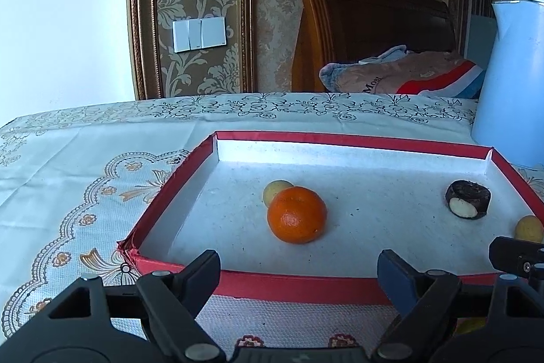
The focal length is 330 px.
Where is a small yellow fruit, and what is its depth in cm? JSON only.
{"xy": [528, 230], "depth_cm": 22.3}
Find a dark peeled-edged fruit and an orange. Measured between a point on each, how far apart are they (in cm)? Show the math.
Dark peeled-edged fruit: pixel (467, 198), depth: about 25.8 cm
Orange: pixel (296, 214), depth: about 22.9 cm
Gap across the image: about 14.7 cm
Depth gap = 25.8 - 22.9 = 2.9 cm
Straight-line distance = sqrt(gap across the image^2 + depth gap^2) = sqrt(14.7^2 + 2.9^2) = 15.0 cm
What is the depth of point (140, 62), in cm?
74.5
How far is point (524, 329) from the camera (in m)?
0.057
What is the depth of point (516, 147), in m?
0.371
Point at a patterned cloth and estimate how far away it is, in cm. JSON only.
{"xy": [45, 196], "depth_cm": 28.2}
